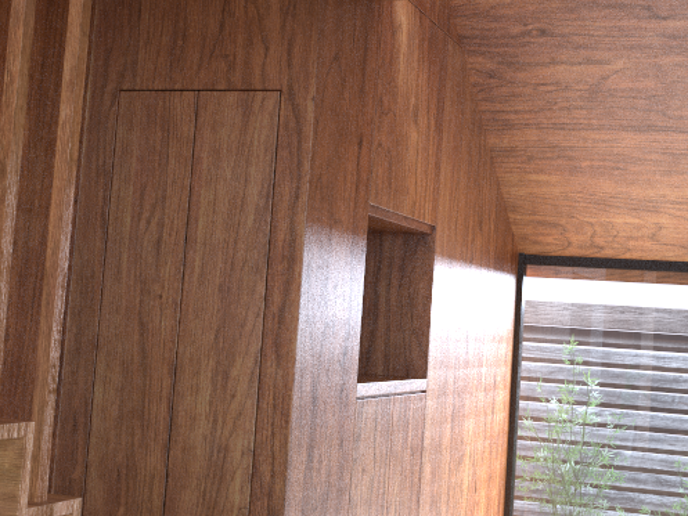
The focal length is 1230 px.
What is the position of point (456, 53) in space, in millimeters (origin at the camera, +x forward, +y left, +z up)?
(5337, -492, 898)

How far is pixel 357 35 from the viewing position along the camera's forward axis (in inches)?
165

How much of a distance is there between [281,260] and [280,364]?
323 millimetres

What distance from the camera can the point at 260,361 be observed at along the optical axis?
387cm

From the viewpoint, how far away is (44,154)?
3946mm

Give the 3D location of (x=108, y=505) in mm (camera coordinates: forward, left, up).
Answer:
(4012, 757, -796)

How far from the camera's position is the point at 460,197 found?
5499mm

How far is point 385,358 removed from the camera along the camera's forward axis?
521cm

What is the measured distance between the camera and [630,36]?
16.8 feet

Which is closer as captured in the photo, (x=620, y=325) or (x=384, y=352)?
(x=384, y=352)

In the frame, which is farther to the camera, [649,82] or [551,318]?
[551,318]

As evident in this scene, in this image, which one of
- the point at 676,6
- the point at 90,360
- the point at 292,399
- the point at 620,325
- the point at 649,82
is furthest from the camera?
the point at 620,325

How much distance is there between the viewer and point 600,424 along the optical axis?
254 inches

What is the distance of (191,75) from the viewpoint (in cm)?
402

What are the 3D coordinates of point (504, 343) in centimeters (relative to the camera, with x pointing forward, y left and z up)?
(643, -84, -45)

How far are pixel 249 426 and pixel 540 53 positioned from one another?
2353mm

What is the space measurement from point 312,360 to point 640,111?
2.33 meters

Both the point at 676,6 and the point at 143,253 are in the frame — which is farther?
the point at 676,6

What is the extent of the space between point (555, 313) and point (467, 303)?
1.06 m

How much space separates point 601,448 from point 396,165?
253cm

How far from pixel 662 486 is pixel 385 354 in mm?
1991

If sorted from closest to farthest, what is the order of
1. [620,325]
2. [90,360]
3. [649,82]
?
[90,360]
[649,82]
[620,325]

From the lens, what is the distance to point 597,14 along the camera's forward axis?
506 centimetres
